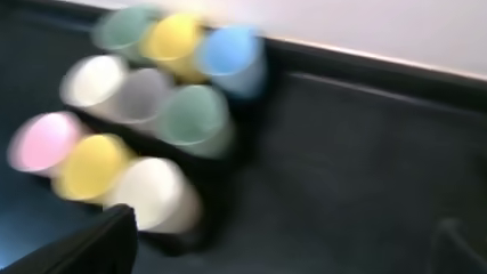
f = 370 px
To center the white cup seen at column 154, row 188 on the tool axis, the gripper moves 0.140 m to the left and 0.192 m down.
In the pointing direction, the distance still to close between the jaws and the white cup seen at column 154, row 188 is 0.226 m.
